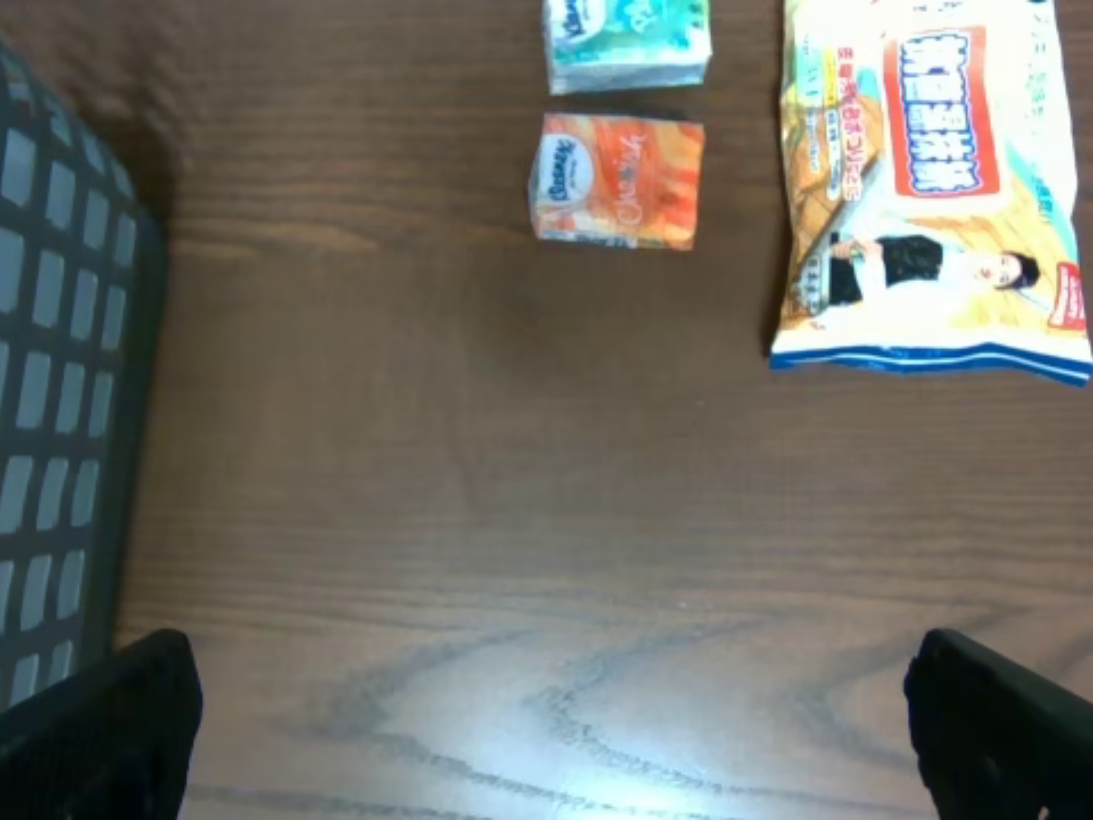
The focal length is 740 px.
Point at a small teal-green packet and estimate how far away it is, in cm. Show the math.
Pixel: (622, 44)
Edges: (547, 48), (708, 36)
Size in the image = √((708 − 547)² + (48 − 36)²) = 161 px
True size ≈ 7.3 cm
Distance from the camera = focal length × true size / size in the image = 740 × 7.3 / 161 = 33.6 cm
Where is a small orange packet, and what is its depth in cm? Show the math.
Pixel: (618, 162)
Edges: (532, 174), (698, 188)
Size in the image = √((698 − 532)² + (188 − 174)²) = 167 px
True size ≈ 7.3 cm
Distance from the camera = focal length × true size / size in the image = 740 × 7.3 / 167 = 32.3 cm
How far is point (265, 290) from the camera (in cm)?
35.7
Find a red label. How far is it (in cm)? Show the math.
Pixel: (946, 169)
Edges: (891, 120), (986, 110)
Size in the image = √((986 − 891)² + (120 − 110)²) = 96 px
True size ≈ 4.0 cm
Distance from the camera = focal length × true size / size in the image = 740 × 4.0 / 96 = 30.8 cm
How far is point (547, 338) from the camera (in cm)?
34.8
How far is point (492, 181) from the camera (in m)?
0.358
